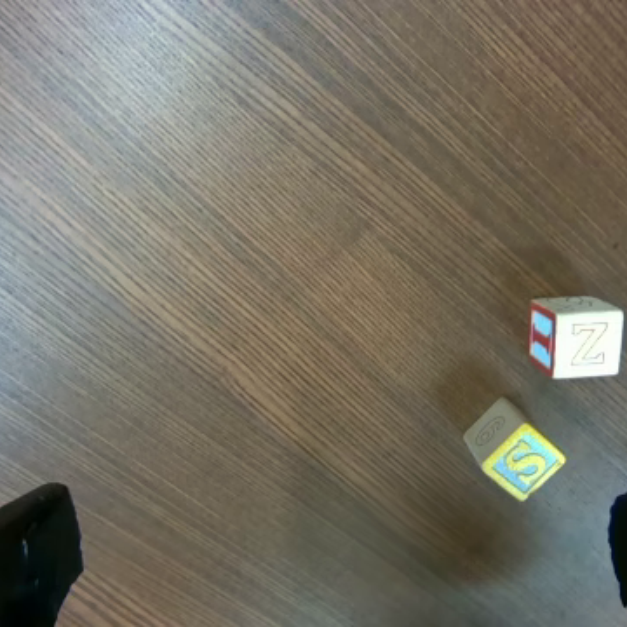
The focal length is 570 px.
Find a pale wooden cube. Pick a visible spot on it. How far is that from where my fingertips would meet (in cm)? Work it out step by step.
Where the fingertips would meet: pixel (351, 515), depth ≈ 9.5 cm
Pale wooden cube: pixel (575, 338), depth ≈ 24.4 cm
Ahead = object depth - fingertip depth = 24.4 - 9.5 = 14.9 cm
Right of the fingertips ≈ 9.5 cm
Down from the fingertips ≈ -2.3 cm
Distance = √(ahead² + right² + down²) = √(14.9² + 9.5² + (-2.3)²) = 17.8 cm
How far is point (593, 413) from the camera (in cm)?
28.7
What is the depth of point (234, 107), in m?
0.24
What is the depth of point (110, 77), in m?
0.23
